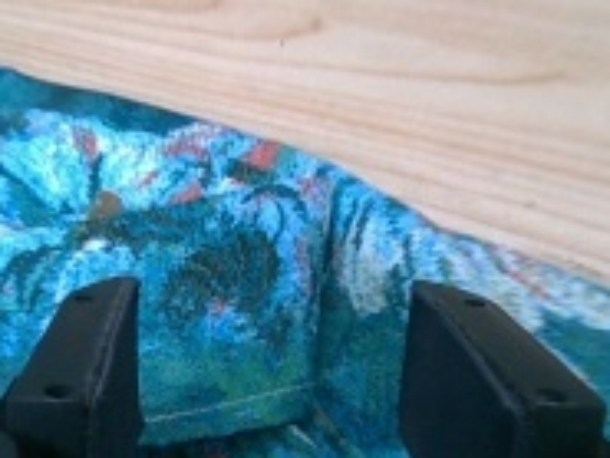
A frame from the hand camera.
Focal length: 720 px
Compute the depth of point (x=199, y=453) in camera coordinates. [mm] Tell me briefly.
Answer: Looking through the camera, point (x=199, y=453) is about 117 millimeters away.
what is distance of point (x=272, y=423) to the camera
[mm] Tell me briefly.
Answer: Measured from the camera, point (x=272, y=423) is 120 millimeters away.
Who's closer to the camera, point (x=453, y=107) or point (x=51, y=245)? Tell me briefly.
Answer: Comparing point (x=453, y=107) with point (x=51, y=245), the nearer to the camera is point (x=51, y=245).
